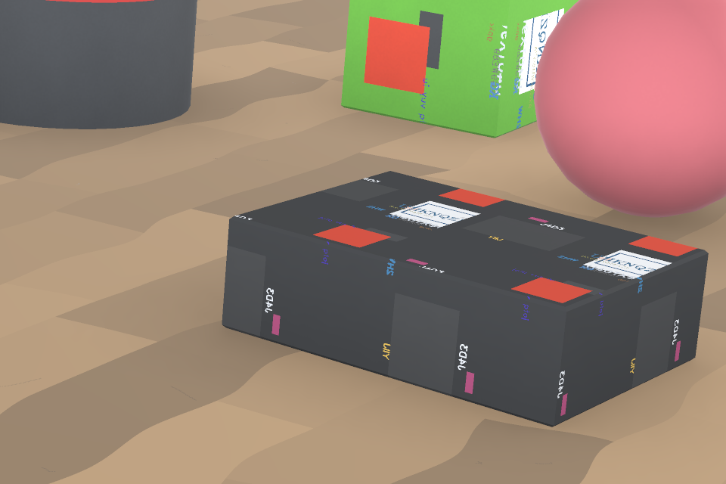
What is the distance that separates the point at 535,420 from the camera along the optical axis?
553mm

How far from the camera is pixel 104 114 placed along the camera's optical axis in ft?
2.546

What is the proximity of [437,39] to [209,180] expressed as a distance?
0.384 feet

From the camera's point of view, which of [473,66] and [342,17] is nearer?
[473,66]

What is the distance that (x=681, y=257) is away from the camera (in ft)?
1.931

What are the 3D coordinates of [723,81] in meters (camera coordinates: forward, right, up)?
(0.692, 0.100, 0.045)

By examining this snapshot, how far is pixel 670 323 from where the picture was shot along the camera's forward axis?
23.15 inches

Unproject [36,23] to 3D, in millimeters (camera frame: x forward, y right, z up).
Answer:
(763, -100, 67)

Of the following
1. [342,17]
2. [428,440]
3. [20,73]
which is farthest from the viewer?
[342,17]

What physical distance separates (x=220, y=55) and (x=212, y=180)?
6.85 inches

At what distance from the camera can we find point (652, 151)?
69.4cm

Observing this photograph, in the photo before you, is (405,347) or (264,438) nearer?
(264,438)

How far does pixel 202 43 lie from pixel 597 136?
0.252 metres

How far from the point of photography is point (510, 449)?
535mm

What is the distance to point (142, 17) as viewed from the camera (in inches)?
30.47

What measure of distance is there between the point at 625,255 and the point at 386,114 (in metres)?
0.249

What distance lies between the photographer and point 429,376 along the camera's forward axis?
56.6 centimetres

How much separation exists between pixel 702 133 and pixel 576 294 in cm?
15.3

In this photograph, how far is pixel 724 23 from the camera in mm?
699

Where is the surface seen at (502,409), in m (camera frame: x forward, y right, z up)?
(0.557, 0.031, -0.037)

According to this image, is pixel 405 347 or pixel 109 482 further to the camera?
pixel 405 347

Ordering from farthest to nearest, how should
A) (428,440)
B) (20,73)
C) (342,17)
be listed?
(342,17)
(20,73)
(428,440)

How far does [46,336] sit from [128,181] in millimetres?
145
